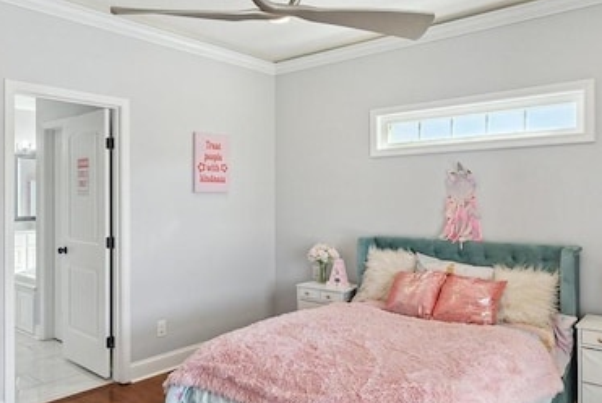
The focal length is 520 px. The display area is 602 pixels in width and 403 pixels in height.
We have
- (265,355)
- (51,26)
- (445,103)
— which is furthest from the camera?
(445,103)

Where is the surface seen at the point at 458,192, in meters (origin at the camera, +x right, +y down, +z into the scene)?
(1.19, -0.05, 4.13)

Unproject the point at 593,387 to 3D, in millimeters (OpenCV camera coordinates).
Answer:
(1726, 1117, 3157)

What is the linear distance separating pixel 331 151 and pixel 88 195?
2.20 metres

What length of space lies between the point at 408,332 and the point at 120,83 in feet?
8.95

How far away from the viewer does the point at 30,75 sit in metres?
3.32

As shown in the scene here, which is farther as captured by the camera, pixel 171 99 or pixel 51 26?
pixel 171 99

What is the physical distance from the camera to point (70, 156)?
438 centimetres

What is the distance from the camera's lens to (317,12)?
2.20m

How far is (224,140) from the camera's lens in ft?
15.5

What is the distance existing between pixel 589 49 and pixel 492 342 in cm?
207

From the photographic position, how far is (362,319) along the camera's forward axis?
3.39 metres

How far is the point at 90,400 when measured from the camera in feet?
11.5

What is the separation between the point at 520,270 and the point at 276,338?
1858mm

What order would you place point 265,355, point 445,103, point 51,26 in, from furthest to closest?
1. point 445,103
2. point 51,26
3. point 265,355

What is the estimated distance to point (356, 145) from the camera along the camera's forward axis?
4.75m

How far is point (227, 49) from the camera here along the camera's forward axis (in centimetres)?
476

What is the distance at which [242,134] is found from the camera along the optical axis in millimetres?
4970

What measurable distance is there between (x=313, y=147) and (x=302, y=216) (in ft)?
2.21

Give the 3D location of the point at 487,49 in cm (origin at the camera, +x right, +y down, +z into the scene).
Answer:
(134, -108, 406)

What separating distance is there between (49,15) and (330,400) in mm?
3055

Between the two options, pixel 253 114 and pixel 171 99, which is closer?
pixel 171 99

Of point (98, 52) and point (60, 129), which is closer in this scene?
point (98, 52)
